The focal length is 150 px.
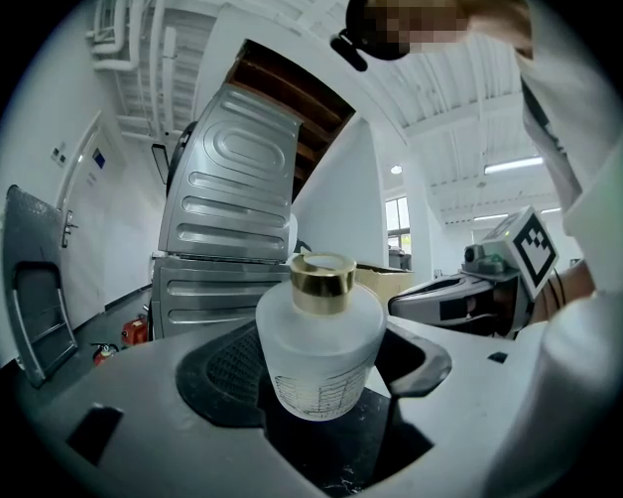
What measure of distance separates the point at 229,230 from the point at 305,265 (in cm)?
49.2

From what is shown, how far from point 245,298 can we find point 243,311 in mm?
48

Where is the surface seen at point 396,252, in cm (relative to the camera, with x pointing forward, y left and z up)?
(139.6, -86.2, -3.7)

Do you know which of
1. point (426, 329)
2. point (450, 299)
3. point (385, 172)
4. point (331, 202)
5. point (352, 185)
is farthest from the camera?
point (385, 172)

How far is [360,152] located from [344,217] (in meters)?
0.70

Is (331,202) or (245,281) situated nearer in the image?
(245,281)

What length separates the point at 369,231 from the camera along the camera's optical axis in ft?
3.88

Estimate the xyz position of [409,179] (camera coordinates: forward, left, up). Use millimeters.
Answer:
(1657, -1292, 930)

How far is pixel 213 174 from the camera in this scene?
437mm

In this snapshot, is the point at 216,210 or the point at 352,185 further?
the point at 352,185

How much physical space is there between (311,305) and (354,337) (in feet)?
0.08

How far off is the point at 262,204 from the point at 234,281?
0.996ft

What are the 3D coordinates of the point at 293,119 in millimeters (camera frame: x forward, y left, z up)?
(659, 104, 706)

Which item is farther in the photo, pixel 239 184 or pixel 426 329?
pixel 239 184

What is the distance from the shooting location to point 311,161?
1.60 m

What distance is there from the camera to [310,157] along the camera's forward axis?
156.1cm

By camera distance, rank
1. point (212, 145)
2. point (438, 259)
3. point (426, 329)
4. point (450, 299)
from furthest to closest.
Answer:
1. point (438, 259)
2. point (212, 145)
3. point (450, 299)
4. point (426, 329)

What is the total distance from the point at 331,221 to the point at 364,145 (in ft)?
2.81

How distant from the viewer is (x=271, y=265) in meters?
0.57

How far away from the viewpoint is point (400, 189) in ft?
17.42

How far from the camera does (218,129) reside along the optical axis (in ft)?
1.42

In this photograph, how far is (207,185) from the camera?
1.400ft

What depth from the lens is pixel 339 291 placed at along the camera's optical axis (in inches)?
2.64
